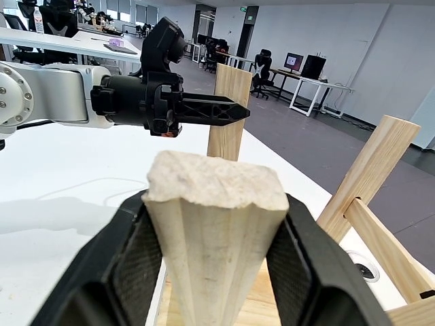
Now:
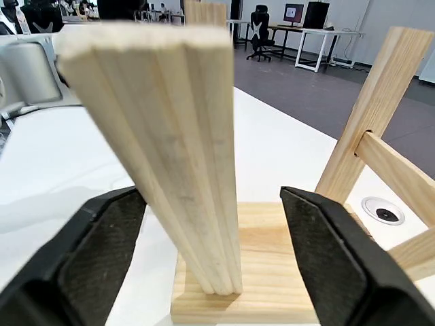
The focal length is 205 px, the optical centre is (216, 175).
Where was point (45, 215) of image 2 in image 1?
[29, 226]
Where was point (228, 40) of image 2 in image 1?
moved
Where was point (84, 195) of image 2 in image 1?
[76, 208]
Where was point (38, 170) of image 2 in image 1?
[29, 175]
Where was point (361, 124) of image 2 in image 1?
[352, 191]
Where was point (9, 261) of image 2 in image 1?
out of view
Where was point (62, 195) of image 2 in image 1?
[50, 206]
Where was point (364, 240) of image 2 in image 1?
on the gripper
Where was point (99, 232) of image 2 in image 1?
on the gripper
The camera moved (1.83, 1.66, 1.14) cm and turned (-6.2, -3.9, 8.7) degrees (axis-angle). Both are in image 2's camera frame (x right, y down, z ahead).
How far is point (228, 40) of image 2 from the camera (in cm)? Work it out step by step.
In image 1: it moved, so can't triangulate
Depth by eye: about 5.0 cm
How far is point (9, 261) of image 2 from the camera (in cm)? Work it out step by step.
In image 1: out of view, so can't triangulate
Depth by eye: about 23.5 cm
